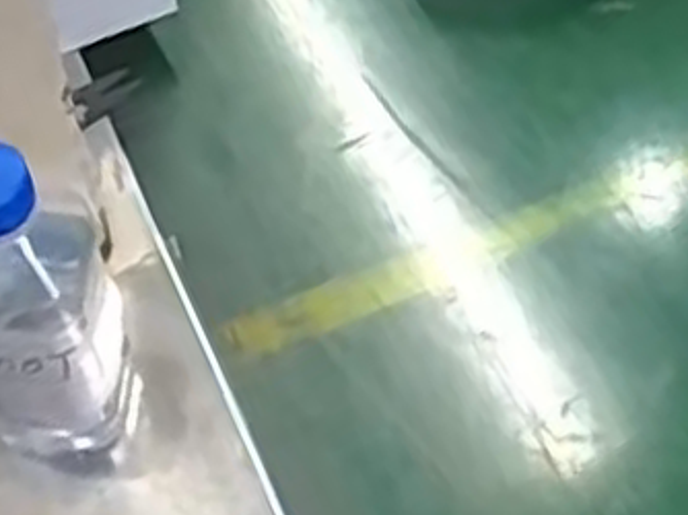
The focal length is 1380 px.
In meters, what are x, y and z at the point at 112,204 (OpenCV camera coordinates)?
(-0.112, -0.025, 0.661)

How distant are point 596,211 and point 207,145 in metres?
0.203

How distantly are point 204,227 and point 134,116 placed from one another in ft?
0.257

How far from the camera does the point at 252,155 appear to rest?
71.8cm

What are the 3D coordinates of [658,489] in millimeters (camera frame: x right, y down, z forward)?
(133, 97, 600)

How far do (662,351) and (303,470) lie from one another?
0.173 m

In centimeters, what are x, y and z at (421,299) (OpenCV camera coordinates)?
(3.6, 2.0, 65.6)

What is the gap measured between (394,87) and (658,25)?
15.2cm

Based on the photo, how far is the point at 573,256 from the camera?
675 mm

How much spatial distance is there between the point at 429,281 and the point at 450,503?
112mm

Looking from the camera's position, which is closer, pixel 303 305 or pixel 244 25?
pixel 303 305

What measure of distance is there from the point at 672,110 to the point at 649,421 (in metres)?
0.186

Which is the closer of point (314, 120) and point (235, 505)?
point (235, 505)

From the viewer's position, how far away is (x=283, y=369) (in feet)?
2.096

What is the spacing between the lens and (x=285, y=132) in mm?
720

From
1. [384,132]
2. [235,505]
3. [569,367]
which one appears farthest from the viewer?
[384,132]

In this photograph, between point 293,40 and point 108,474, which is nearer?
point 108,474

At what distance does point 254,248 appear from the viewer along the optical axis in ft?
2.235

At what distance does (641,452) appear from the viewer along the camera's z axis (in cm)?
61.3

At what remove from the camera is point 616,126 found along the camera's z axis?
2.369 ft

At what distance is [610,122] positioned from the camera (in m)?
0.725

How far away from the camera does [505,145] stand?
715mm

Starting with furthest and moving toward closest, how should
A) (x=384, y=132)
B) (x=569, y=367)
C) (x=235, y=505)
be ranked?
(x=384, y=132)
(x=569, y=367)
(x=235, y=505)
